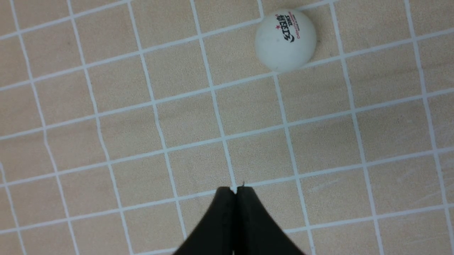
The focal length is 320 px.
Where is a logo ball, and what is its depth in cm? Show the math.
Position in the image: (285, 39)
Edges: (255, 43), (316, 37)
Size in pixels = sqrt((316 - 255)^2 + (43 - 37)^2) = 61 px
Actual size: about 3.8 cm
Distance from the camera = focal length * actual size / size in pixels = 320 * 3.8 / 61 = 19.9 cm
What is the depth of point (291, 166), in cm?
23.7
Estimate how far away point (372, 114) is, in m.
0.23
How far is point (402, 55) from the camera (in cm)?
22.0
